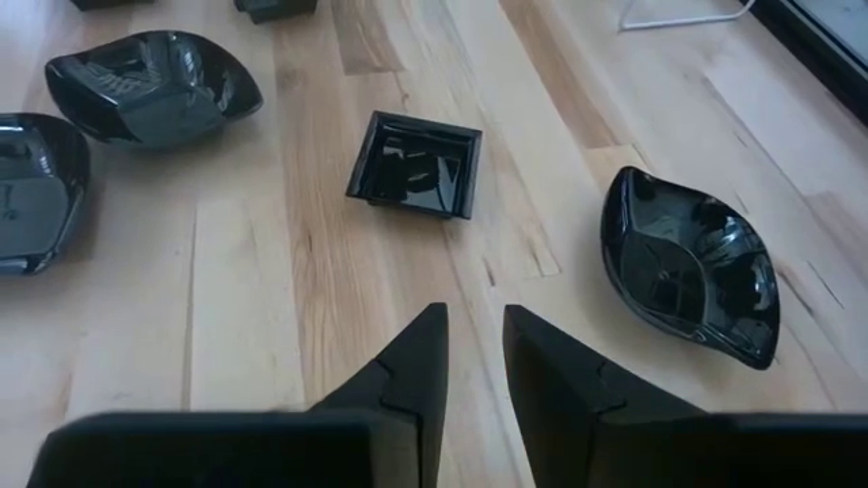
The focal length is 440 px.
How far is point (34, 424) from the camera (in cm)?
16.5
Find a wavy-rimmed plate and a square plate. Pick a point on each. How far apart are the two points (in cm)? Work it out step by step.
Wavy-rimmed plate: pixel (692, 265), depth: about 21.4 cm
Square plate: pixel (415, 164), depth: about 24.1 cm
Gap across the image: about 14.6 cm
Depth gap = 24.1 - 21.4 = 2.7 cm
Distance = sqrt(gap across the image^2 + depth gap^2) = sqrt(14.6^2 + 2.7^2) = 14.8 cm
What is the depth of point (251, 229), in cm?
21.9
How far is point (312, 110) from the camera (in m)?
0.266
